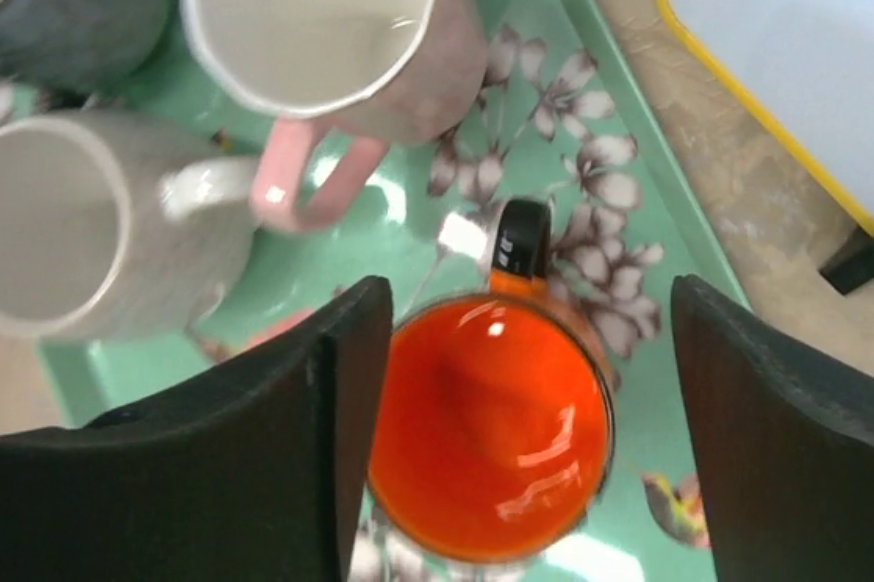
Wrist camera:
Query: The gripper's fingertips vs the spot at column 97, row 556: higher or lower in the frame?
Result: The gripper's fingertips are higher in the frame.
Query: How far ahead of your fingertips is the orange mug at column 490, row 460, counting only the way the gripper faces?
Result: Measured along the approach axis, the fingertips are short of the orange mug at column 490, row 460 by 0.006 metres.
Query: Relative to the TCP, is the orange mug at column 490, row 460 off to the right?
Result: No
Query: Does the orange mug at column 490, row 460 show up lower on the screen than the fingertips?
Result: Yes.
